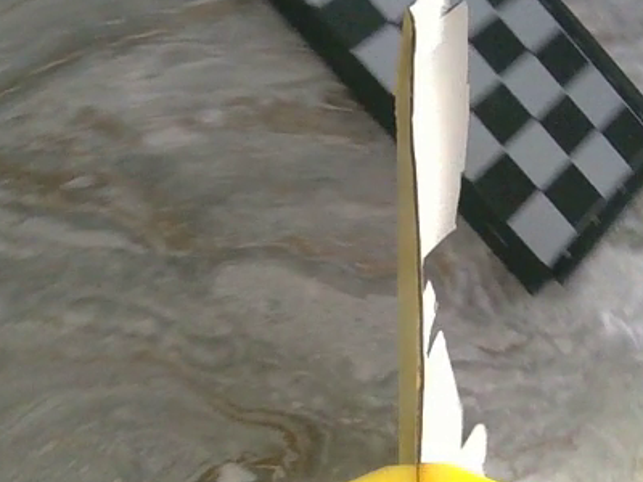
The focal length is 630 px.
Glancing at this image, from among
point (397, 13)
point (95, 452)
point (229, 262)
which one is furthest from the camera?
point (397, 13)

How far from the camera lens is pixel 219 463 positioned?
387 millimetres

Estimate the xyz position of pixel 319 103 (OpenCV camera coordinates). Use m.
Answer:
(-0.001, -0.099, 0.465)

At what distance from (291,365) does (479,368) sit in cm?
13.5

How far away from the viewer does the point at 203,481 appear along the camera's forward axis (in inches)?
15.05

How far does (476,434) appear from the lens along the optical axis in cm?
42.7

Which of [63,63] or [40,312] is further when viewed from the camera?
[63,63]

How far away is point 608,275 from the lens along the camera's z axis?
0.485 metres

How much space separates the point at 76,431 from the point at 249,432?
0.098 m

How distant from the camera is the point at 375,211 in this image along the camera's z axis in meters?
0.453

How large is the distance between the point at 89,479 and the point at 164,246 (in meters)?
0.142

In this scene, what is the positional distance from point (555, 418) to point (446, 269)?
13.7cm

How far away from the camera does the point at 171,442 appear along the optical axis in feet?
1.261

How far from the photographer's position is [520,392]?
1.451 feet

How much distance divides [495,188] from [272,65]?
0.599 feet

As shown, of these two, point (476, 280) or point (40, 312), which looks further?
point (476, 280)

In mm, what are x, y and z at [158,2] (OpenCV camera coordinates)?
(-111, -164, 456)

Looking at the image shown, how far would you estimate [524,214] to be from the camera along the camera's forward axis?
1.426ft

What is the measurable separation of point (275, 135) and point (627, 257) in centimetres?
30.0

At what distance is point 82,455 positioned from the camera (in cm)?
37.2

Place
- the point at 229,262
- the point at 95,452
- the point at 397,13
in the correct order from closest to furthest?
the point at 95,452 → the point at 229,262 → the point at 397,13

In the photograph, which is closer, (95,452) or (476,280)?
(95,452)

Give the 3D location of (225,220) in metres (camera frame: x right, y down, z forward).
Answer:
(-0.061, -0.013, 0.427)
